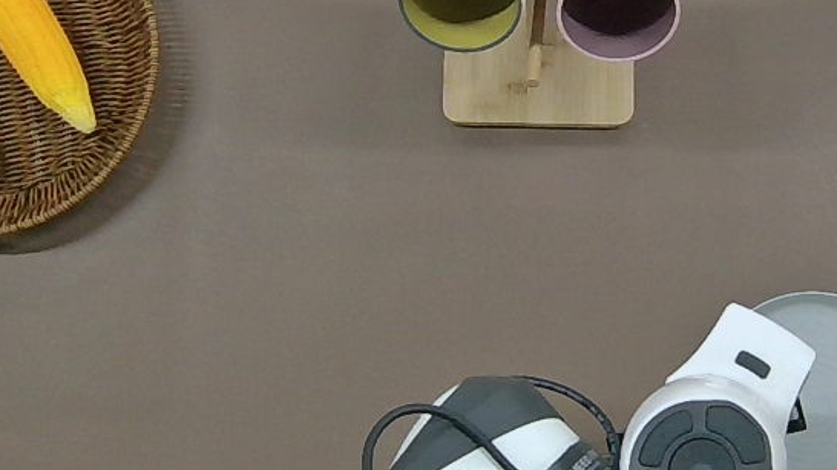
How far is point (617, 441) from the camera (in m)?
0.760
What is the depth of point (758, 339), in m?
0.657
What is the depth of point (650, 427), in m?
0.512
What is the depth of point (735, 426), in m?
0.512
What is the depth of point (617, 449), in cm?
76.0
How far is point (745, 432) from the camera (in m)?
0.512
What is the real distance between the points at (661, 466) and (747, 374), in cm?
15.9
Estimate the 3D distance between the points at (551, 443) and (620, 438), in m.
0.206
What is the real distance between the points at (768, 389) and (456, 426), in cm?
20.3
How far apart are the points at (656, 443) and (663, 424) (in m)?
0.009
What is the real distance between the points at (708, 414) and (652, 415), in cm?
2.9
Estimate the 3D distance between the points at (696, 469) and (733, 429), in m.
0.026
